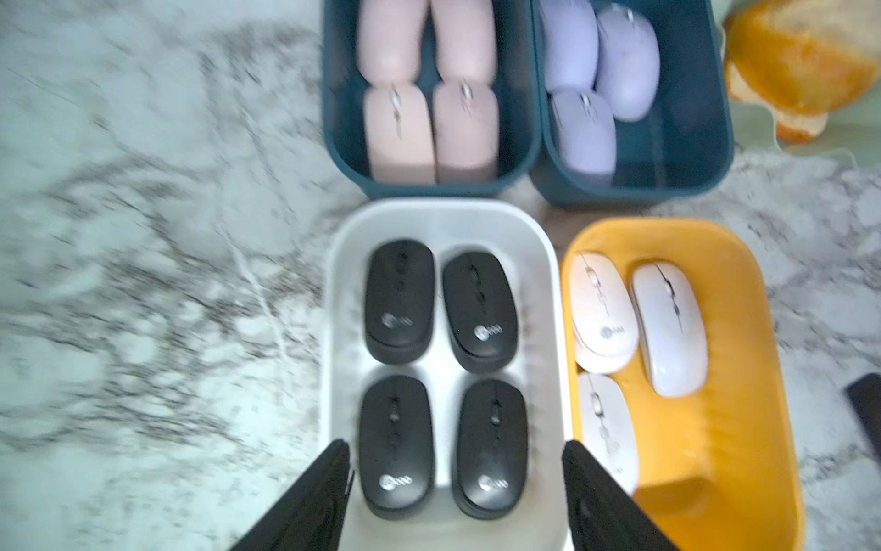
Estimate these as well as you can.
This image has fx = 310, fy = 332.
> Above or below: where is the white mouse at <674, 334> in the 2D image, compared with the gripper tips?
In the 2D image, the white mouse at <674, 334> is above the gripper tips.
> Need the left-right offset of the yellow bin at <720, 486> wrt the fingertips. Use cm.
The side offset from the fingertips to the yellow bin at <720, 486> works out to 22.9 centimetres right.
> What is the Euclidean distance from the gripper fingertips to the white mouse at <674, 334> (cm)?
The straight-line distance between the gripper tips and the white mouse at <674, 334> is 25.6 centimetres.
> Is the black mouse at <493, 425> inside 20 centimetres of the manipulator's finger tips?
Yes
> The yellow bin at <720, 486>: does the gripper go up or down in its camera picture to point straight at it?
To face the yellow bin at <720, 486> head-on, the arm should shift in its camera frame down.
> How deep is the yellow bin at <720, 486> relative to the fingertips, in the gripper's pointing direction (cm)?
The gripper's remaining advance to be level with the yellow bin at <720, 486> is 9.5 centimetres.
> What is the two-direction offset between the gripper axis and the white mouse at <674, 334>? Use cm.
The alignment correction needed for the white mouse at <674, 334> in the end effector's frame is 19.3 centimetres right and 6.9 centimetres down.
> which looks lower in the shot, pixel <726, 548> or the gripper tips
In the shot, pixel <726, 548> appears lower than the gripper tips.
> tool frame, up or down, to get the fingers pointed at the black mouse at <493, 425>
To aim directly at the black mouse at <493, 425>, the end effector must shift, in its own frame, down.
